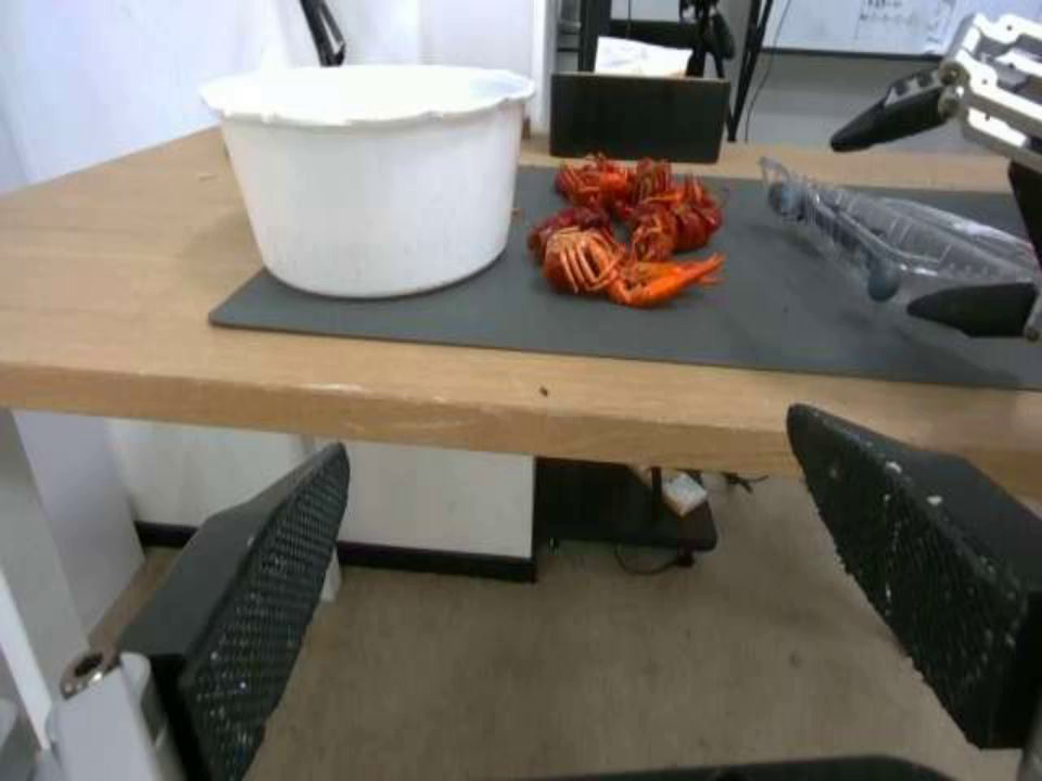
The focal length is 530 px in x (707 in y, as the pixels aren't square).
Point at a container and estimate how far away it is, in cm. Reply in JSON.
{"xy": [375, 169], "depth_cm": 31.3}
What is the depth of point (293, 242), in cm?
34.7
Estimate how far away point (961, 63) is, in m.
0.222
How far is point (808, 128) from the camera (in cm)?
285.8
